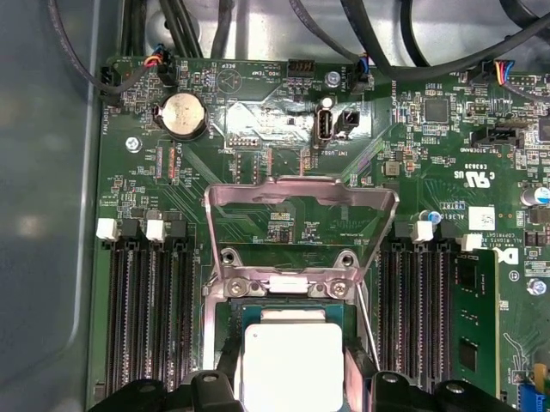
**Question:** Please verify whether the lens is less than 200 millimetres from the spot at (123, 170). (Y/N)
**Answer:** Y

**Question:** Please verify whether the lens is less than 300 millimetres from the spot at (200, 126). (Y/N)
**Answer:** Y

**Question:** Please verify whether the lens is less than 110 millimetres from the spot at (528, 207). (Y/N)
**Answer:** N

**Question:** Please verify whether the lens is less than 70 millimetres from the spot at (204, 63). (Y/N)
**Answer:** N

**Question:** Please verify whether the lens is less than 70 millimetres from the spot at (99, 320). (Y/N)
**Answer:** N

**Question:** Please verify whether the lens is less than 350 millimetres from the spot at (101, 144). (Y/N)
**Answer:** Y

